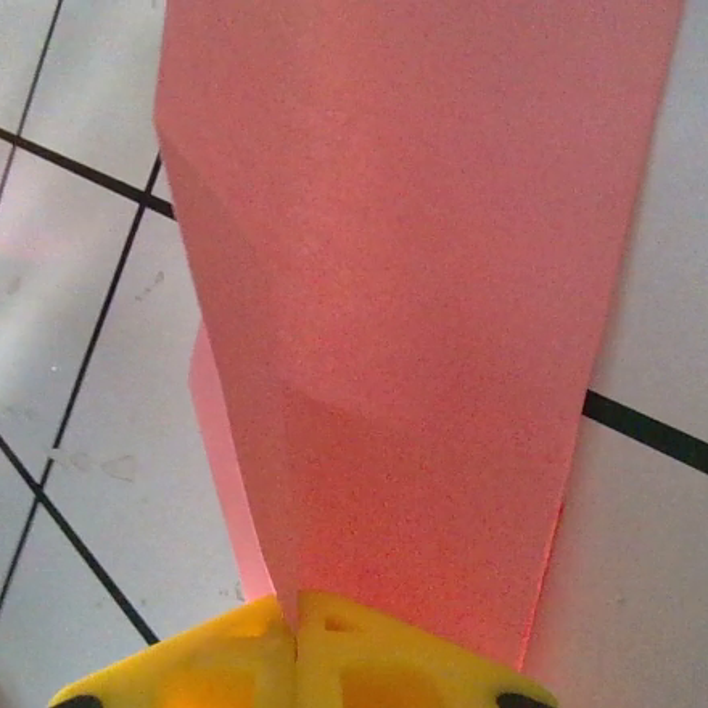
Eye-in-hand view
Measured along the approach axis, the fingertips are short of the paper near [409, 290] by 4.8 centimeters.
In this image, the paper near [409, 290] sits on the gripper's right.
The gripper's vertical error to the paper near [409, 290], expressed in its own frame, is 3.6 centimeters up.
